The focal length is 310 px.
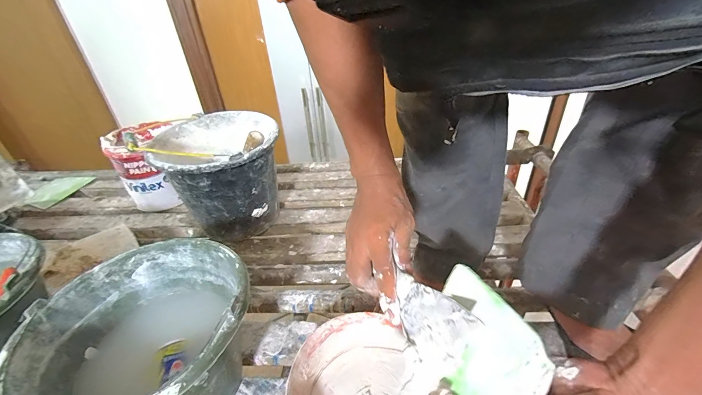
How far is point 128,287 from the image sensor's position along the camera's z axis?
44.7 centimetres

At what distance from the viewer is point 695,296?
215mm

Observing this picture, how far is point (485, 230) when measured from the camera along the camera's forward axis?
508 millimetres

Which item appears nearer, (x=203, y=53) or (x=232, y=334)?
(x=232, y=334)

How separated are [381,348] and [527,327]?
0.781ft

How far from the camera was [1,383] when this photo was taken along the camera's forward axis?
29.3 centimetres

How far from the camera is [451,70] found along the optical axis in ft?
0.548

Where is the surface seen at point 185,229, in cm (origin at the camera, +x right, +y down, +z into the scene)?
(-40.3, 7.7, 76.4)

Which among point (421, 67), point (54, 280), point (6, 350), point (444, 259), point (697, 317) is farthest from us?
point (54, 280)

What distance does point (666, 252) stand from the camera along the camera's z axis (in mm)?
353

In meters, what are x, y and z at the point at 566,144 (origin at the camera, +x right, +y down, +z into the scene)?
(0.257, -0.063, 0.373)

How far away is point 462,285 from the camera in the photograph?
0.947 ft

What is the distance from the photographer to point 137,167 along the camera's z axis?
758 mm

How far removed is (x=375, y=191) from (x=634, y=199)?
28.1 cm

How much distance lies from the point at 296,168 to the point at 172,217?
0.374 meters

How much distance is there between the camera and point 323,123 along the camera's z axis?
2543 mm

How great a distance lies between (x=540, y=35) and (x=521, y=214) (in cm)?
65.6

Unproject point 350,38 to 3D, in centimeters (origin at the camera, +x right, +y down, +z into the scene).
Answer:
(-0.1, -16.0, 31.5)

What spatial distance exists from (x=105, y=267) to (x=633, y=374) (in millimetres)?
583

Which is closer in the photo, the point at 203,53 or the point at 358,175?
the point at 358,175

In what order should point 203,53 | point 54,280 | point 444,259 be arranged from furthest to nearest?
1. point 203,53
2. point 54,280
3. point 444,259

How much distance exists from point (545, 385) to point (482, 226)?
0.253 m

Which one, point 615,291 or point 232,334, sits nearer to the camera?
point 232,334
